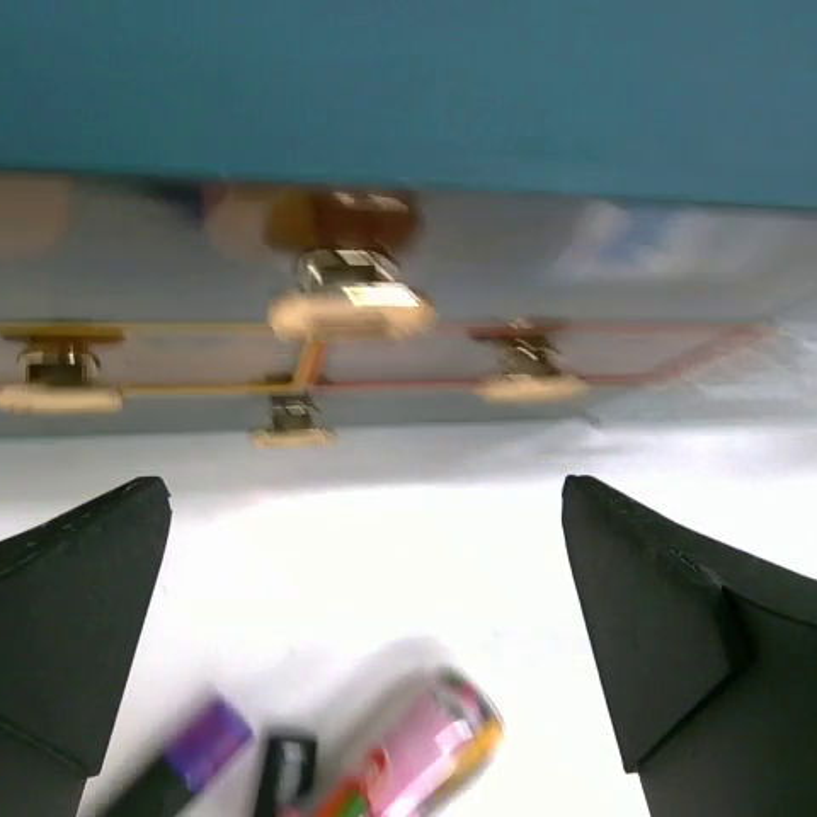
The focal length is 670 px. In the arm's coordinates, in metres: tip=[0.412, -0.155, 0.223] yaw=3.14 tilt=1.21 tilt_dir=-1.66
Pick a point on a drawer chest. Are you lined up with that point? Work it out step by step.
Drawer chest: at (348, 102)
Where the gripper would land if lowered vertically: (285, 571)
Gap right in the picture ≈ -0.008 m (measured in the arm's xy plane; from this camera angle, the point appears right of the landing spot)
Gap up in the picture ≈ 0.078 m
Picture right, in the arm's axes = (cos(yaw), sin(yaw)) = (cos(3.14), sin(3.14)) = (-1.000, 0.002)
Picture up, in the arm's axes = (-sin(yaw), cos(yaw)) = (-0.002, -1.000)
Move = gap right * picture right + gap up * picture up = -0.008 * (-1.000, 0.002) + 0.078 * (-0.002, -1.000) = (0.008, -0.078) m
Target = tip + move = (0.412, -0.155) + (0.008, -0.078) = (0.420, -0.233) m
Length of the move = sqrt(0.008^2 + (-0.078)^2) = 0.078 m
Lined up (within 0.02 m)? 0.078 >= 0.02, so no
